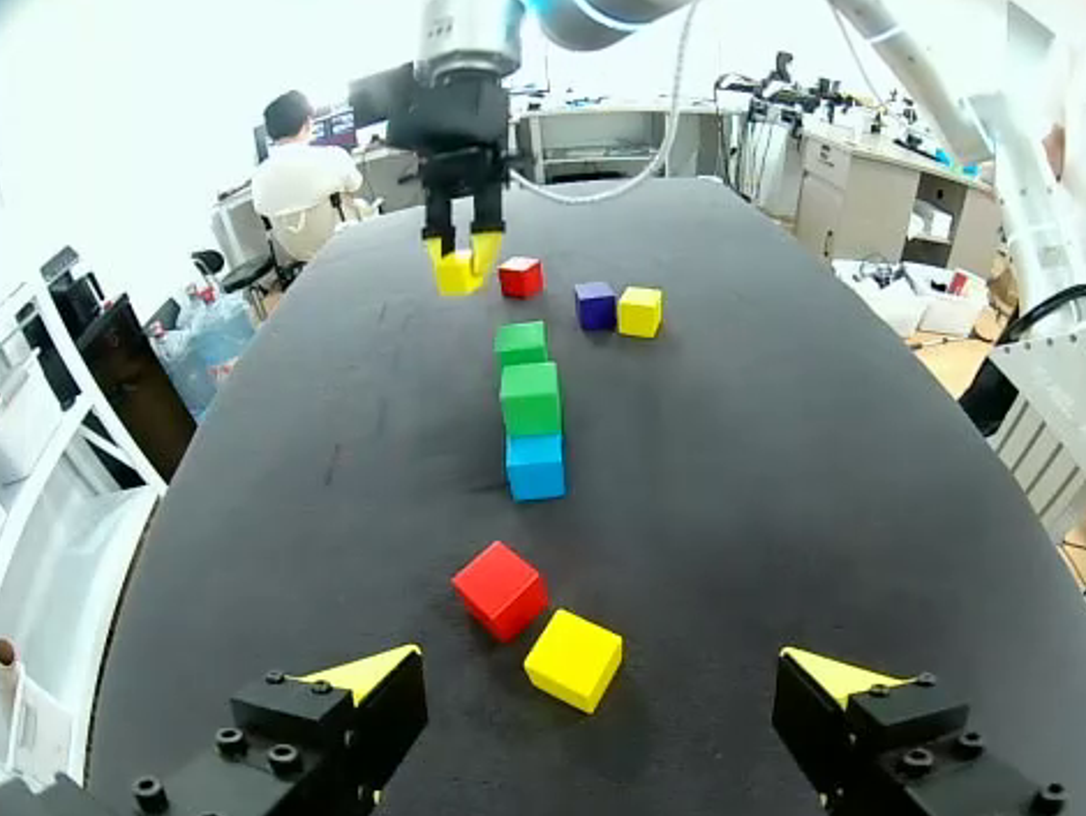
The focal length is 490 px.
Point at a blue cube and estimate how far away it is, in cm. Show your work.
Position in the image: (532, 456)
Endpoints: (533, 438), (537, 498)
Apparent size = sqrt((537 - 533)^2 + (498 - 438)^2) = 60 px
True size: about 3.4 cm
Distance = focal length * true size / apparent size = 490 * 3.4 / 60 = 27.8 cm
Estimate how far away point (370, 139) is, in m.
1.942
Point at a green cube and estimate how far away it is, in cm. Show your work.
Position in the image: (532, 384)
Endpoints: (526, 363), (533, 434)
Apparent size = sqrt((533 - 526)^2 + (434 - 363)^2) = 71 px
True size: about 4.1 cm
Distance = focal length * true size / apparent size = 490 * 4.1 / 71 = 28.3 cm
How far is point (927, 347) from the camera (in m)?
1.749
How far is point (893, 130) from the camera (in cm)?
198.3
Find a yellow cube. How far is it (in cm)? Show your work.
Position in the image: (571, 662)
Endpoints: (537, 641), (612, 678)
Apparent size = sqrt((612 - 537)^2 + (678 - 641)^2) = 84 px
True size: about 3.5 cm
Distance = focal length * true size / apparent size = 490 * 3.5 / 84 = 20.4 cm
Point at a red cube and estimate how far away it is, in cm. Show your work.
Position in the image: (500, 588)
Endpoints: (472, 560), (532, 621)
Apparent size = sqrt((532 - 472)^2 + (621 - 560)^2) = 86 px
True size: about 4.1 cm
Distance = focal length * true size / apparent size = 490 * 4.1 / 86 = 23.4 cm
